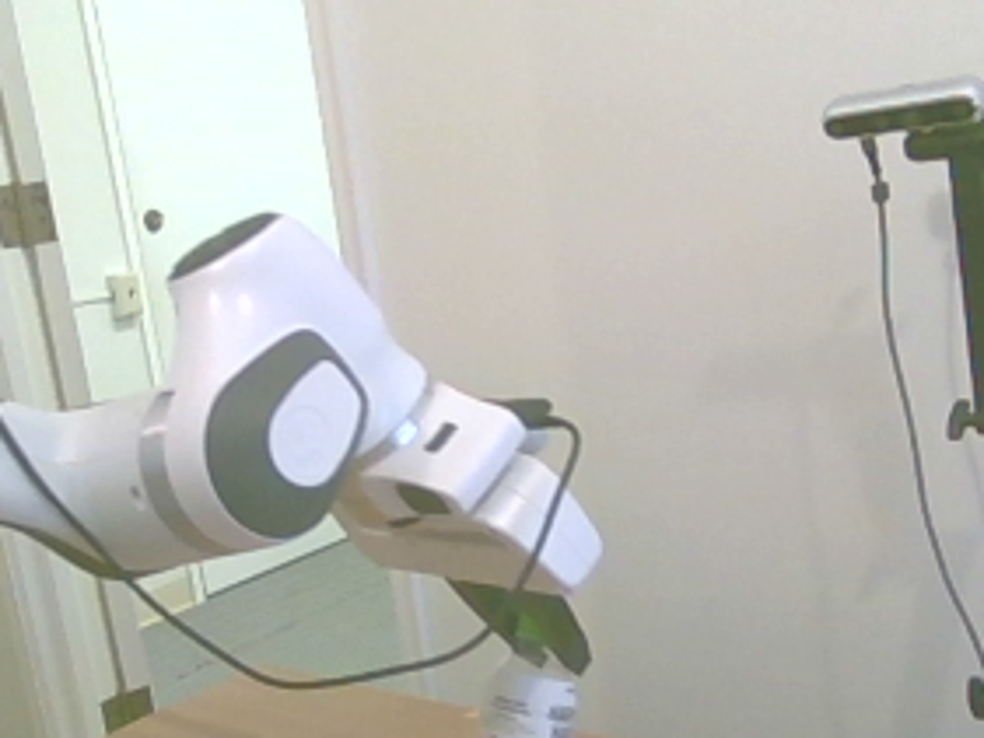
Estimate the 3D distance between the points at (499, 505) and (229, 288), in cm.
17.9
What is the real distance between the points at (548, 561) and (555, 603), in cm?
10.3
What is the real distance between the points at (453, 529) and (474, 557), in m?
0.021
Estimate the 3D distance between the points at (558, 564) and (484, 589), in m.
0.122
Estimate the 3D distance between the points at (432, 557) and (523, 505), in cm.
11.7
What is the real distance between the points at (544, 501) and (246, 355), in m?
0.179
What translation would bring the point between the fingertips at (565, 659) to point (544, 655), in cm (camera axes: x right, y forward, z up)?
-1.3, 0.6, 0.2
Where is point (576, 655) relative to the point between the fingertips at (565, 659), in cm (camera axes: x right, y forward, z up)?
0.5, -2.3, 0.5
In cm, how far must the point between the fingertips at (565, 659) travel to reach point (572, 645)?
3.0
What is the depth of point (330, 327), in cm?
71.4
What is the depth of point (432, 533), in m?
0.814
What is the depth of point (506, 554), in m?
0.767
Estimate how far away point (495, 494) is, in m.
0.737
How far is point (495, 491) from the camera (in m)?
0.738
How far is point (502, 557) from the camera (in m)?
0.774
